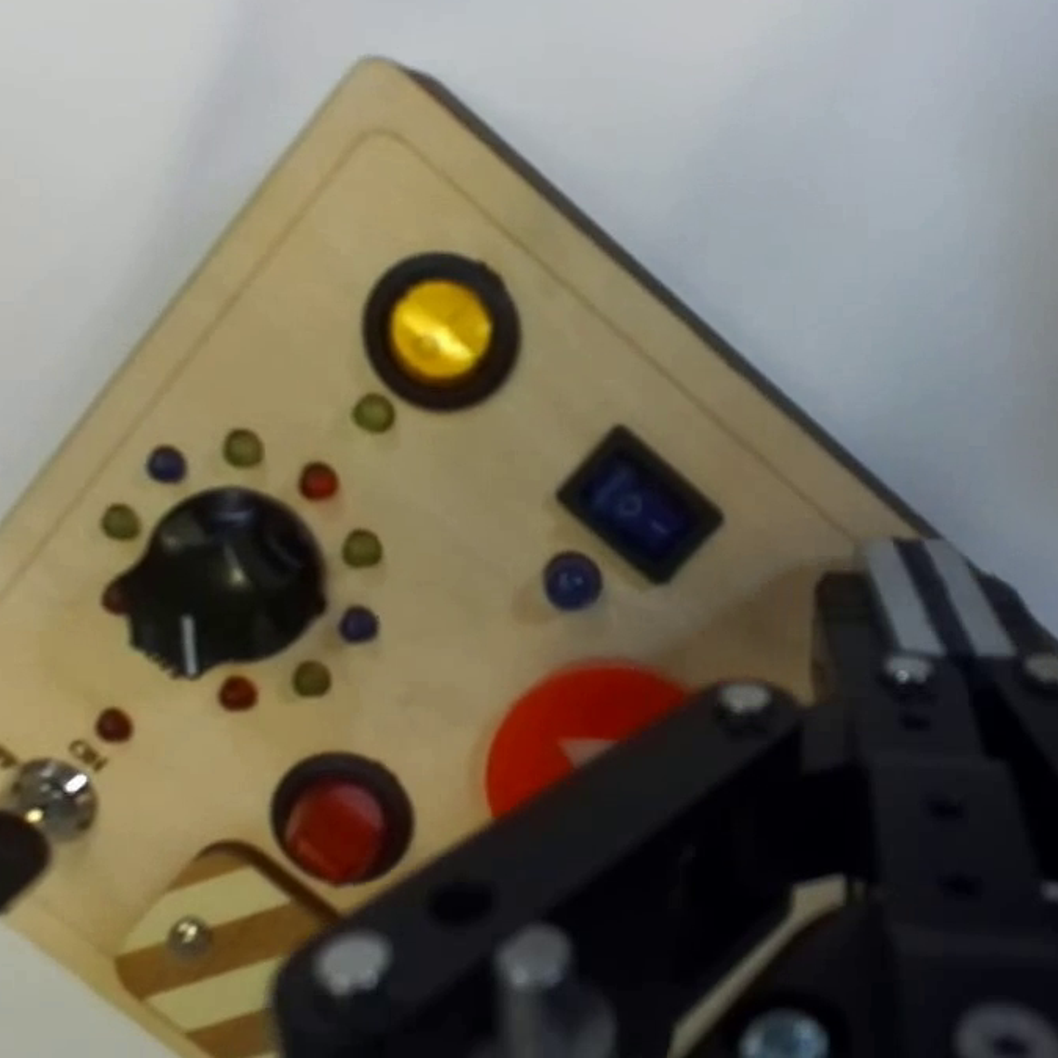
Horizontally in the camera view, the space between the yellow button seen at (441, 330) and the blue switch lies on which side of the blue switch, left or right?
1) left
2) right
1) left
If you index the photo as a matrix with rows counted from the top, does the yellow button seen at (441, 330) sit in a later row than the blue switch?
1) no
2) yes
1) no
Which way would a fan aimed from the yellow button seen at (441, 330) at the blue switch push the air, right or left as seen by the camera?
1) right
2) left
1) right
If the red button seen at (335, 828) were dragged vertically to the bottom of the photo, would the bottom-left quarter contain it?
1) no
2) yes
2) yes
